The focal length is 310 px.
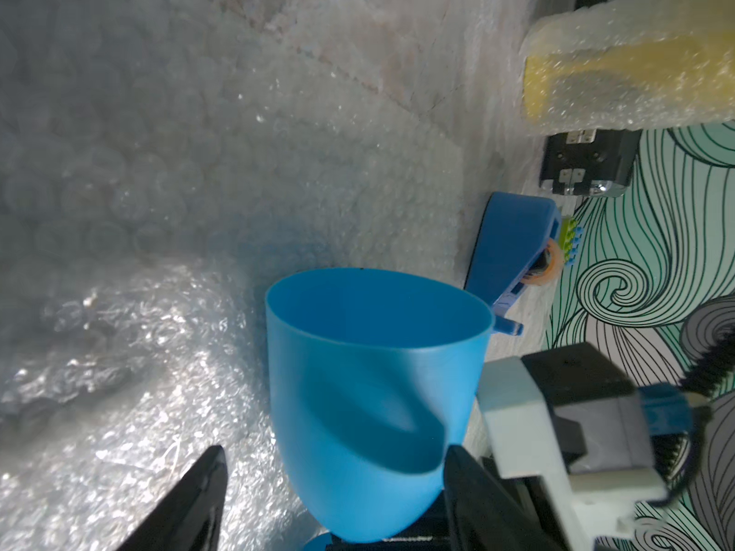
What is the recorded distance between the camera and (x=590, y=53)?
24.6 cm

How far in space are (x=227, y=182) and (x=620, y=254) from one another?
72.5cm

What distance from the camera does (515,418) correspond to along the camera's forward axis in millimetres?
108

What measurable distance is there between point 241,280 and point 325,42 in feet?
0.323

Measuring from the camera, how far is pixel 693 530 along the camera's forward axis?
0.629 meters

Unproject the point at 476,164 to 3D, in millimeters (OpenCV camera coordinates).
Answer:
(82, -80, 251)

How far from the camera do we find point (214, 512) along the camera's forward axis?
0.078m

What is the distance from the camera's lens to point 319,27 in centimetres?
12.4

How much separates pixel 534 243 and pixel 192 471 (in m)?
0.265

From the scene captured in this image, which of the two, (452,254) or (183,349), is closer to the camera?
(183,349)

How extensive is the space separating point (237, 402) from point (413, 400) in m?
0.084

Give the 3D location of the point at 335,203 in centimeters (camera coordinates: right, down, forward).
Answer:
(-1.6, -3.2, 14.9)

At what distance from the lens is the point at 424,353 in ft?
0.276

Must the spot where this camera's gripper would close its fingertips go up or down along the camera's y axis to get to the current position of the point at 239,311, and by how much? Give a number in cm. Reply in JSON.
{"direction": "up", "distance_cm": 3.8}

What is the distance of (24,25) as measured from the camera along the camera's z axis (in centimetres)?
6.5

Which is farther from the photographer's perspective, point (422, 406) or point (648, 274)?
point (648, 274)

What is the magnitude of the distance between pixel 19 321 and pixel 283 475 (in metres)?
0.134

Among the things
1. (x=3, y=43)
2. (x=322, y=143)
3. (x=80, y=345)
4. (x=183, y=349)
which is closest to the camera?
(x=3, y=43)

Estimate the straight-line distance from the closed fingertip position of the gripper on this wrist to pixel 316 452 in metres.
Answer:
0.007

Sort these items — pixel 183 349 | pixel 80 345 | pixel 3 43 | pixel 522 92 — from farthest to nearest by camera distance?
pixel 522 92, pixel 183 349, pixel 80 345, pixel 3 43

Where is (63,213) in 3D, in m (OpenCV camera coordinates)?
(-0.083, -0.016, 0.076)

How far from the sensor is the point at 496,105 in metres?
0.254

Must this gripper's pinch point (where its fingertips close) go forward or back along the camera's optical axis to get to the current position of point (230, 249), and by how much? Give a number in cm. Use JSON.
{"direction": "forward", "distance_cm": 2.0}

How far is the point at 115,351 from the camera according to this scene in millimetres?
91

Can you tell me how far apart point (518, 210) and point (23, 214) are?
0.292 meters

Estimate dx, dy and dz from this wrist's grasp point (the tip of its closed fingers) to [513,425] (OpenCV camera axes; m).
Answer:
(0.058, -0.005, 0.015)
